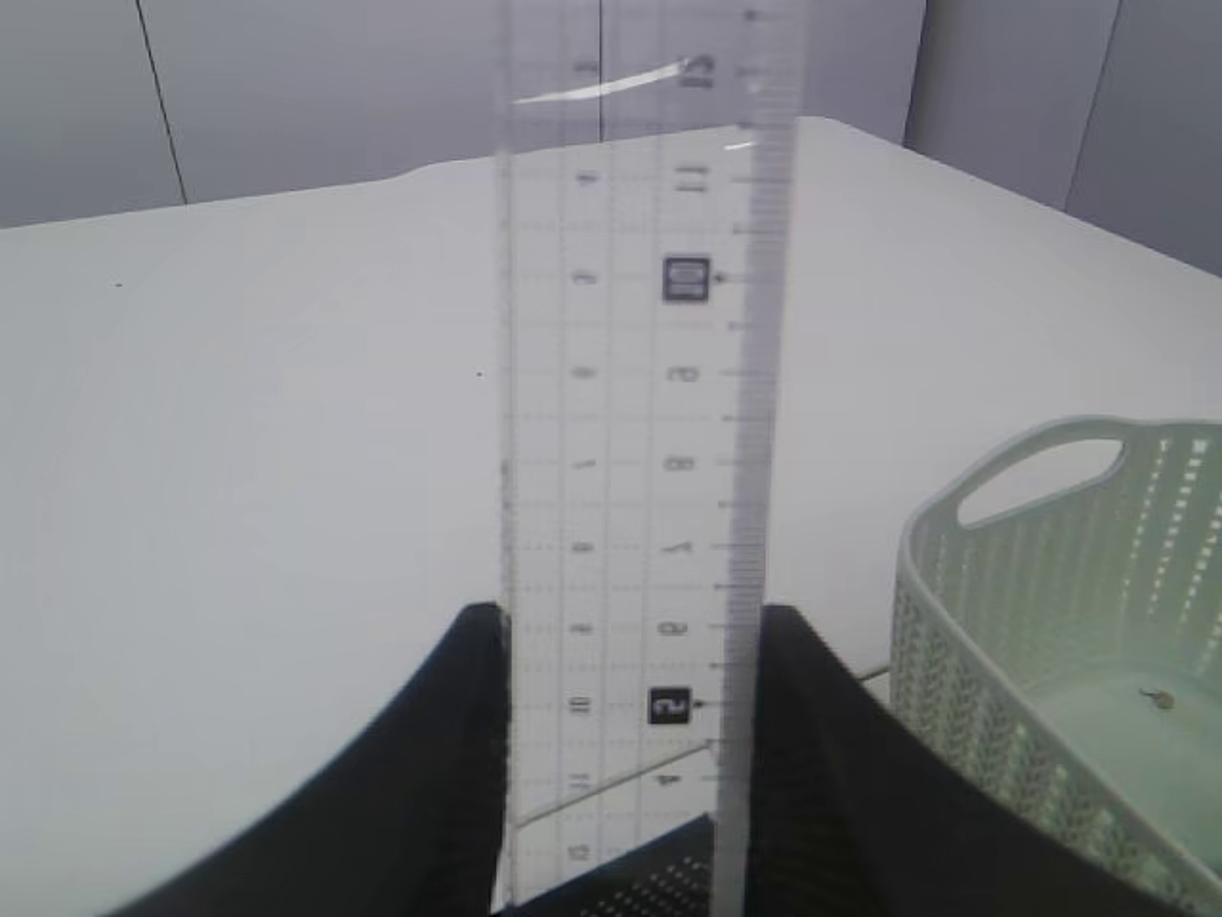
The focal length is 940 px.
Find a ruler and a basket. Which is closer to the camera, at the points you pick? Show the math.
Ruler: at (642, 218), depth ≈ 9.9 cm
Basket: at (1058, 631), depth ≈ 30.6 cm
Depths: 9.9 < 30.6
Answer: ruler
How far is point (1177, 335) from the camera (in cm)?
53.8
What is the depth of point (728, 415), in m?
0.103
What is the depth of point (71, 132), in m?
0.889
